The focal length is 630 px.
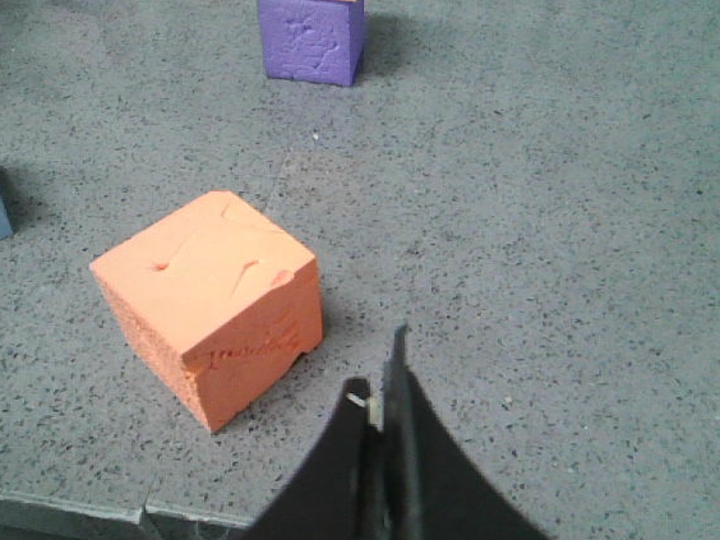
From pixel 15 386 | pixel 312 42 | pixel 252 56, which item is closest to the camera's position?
pixel 15 386

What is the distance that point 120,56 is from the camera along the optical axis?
44.4 centimetres

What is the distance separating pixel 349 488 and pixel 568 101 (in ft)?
1.267

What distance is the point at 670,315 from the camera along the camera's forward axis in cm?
29.8

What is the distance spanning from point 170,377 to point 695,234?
273mm

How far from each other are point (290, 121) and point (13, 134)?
167mm

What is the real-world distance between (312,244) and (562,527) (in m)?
0.174

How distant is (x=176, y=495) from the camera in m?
0.245

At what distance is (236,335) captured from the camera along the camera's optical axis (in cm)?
23.2

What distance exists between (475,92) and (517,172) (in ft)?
0.273

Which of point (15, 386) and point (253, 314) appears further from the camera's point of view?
point (15, 386)

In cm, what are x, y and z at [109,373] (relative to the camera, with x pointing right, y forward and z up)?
(-11.0, 28.0, -4.5)

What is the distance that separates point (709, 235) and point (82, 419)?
0.317 meters

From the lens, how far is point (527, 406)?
0.880ft

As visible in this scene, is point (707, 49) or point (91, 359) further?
point (707, 49)

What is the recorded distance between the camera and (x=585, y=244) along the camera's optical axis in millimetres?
328

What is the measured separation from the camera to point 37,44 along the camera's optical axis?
0.455 meters

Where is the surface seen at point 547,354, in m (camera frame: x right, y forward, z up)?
(0.085, 0.285, -0.038)

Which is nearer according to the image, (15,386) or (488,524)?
(488,524)

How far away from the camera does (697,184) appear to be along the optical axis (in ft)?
1.175

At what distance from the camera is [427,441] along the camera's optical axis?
8.9cm

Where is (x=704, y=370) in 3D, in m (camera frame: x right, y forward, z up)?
(0.152, 0.279, -0.044)

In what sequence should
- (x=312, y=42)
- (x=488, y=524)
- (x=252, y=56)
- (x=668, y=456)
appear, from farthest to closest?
(x=252, y=56), (x=312, y=42), (x=668, y=456), (x=488, y=524)
